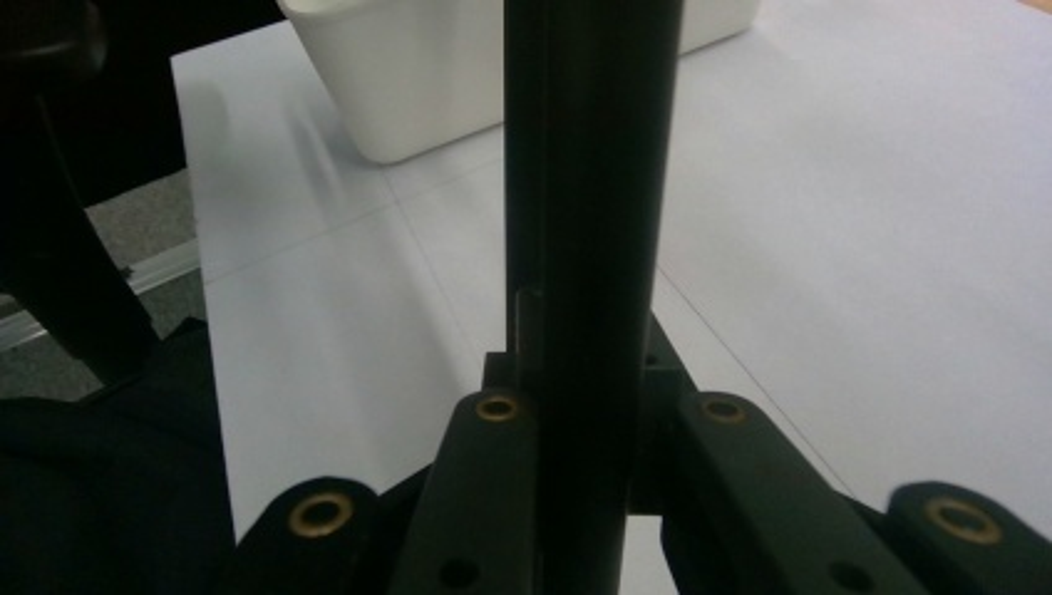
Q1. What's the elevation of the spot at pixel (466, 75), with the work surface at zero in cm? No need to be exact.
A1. 4 cm

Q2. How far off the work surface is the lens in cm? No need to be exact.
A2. 20 cm

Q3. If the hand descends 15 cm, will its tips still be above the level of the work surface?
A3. no

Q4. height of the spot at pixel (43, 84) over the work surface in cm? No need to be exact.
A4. 6 cm

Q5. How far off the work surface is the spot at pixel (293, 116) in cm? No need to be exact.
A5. 0 cm

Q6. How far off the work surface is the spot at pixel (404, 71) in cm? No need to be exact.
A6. 6 cm

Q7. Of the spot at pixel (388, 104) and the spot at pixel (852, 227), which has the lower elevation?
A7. the spot at pixel (852, 227)

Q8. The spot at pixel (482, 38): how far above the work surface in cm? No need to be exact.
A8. 6 cm

